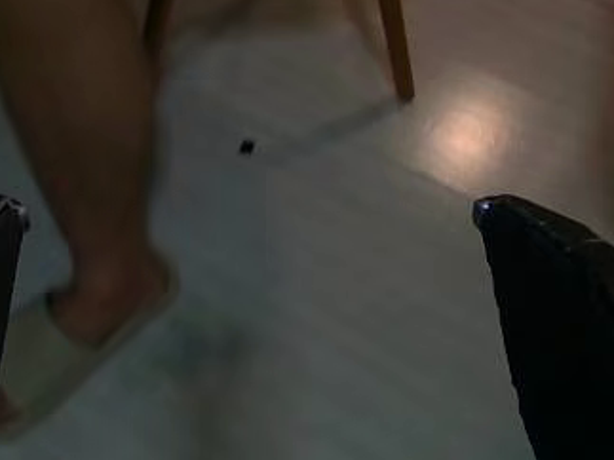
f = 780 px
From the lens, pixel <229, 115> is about 40.1 inches away.
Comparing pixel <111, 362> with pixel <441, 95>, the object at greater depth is pixel <441, 95>.
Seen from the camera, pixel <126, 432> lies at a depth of 34.5 inches.
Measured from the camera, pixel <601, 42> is 44.1 inches away.
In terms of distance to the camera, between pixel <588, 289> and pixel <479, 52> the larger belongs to pixel <479, 52>.
